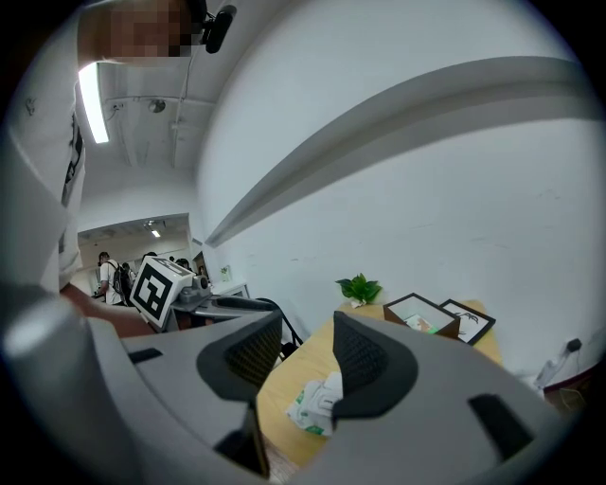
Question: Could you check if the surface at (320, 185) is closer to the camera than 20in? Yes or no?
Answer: No

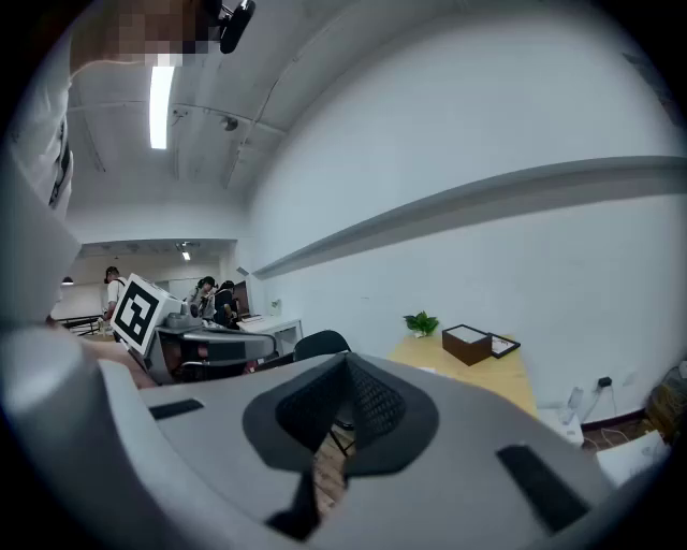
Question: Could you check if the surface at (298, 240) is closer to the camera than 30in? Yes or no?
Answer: No

